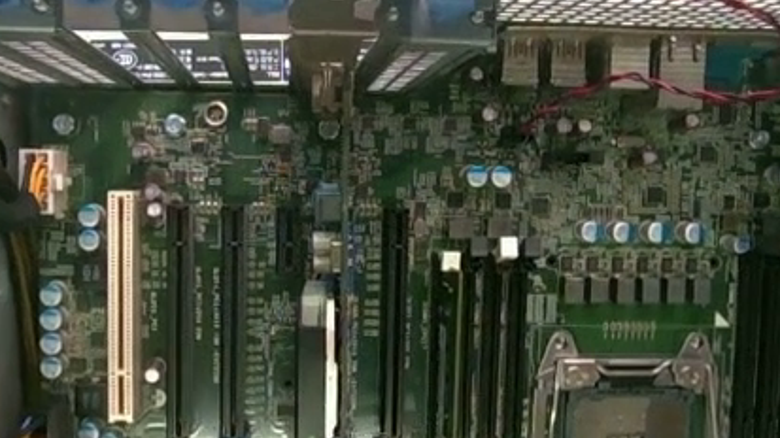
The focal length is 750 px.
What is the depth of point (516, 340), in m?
0.286
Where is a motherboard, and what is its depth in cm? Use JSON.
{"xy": [476, 270], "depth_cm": 27.7}
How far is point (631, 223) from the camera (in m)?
0.286
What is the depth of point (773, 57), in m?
0.278
